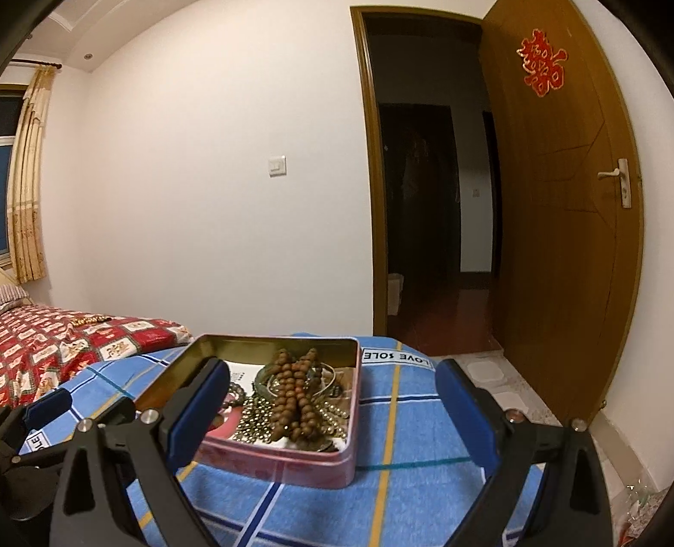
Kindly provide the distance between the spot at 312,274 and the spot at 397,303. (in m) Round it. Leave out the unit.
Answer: 0.9
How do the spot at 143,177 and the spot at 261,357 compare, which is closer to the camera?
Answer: spot at 261,357
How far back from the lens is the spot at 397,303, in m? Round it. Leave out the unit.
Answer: 2.0
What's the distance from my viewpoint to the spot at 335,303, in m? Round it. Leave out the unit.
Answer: 1.3
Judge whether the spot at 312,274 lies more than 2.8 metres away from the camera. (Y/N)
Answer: N
